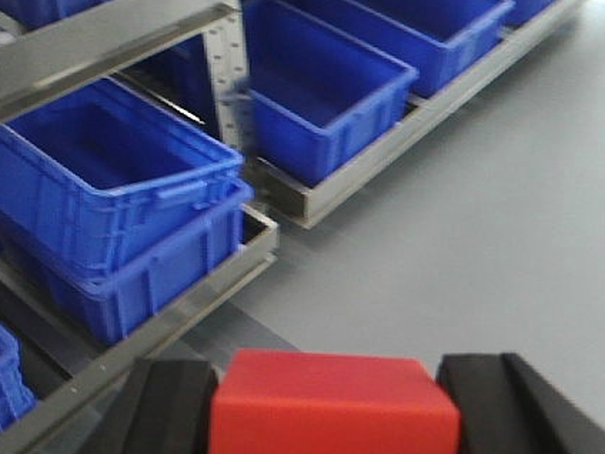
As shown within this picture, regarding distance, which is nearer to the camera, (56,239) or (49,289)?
(56,239)

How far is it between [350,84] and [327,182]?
1.047ft

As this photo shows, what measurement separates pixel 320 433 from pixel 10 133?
112.5cm

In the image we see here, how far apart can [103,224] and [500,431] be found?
1.014 m

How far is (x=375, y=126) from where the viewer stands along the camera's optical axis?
5.174 ft

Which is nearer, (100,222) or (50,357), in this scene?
(100,222)

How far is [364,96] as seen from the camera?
1.688 m

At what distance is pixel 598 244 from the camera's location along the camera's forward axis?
1631 millimetres

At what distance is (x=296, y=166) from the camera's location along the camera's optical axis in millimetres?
1506

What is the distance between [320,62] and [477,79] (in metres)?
0.467

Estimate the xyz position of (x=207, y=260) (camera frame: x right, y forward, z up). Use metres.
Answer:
(-0.173, 1.292, -0.061)

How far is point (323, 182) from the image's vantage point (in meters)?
1.507

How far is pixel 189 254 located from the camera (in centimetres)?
123.5

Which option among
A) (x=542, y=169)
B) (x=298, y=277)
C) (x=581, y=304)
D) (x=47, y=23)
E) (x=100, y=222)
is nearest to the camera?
(x=47, y=23)

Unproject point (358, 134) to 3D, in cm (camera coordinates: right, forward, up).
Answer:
(12.3, 152.9, 20.2)

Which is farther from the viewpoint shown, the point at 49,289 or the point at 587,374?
the point at 587,374

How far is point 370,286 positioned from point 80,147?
694mm

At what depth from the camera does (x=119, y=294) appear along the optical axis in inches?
44.20

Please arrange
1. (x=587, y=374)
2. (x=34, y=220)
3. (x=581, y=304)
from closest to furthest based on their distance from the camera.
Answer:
(x=34, y=220) → (x=587, y=374) → (x=581, y=304)

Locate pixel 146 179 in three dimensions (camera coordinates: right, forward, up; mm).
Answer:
(-312, 1418, 96)

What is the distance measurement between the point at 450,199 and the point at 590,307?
1.535 ft

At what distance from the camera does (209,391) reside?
0.357ft

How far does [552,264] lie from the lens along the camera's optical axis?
1588 millimetres
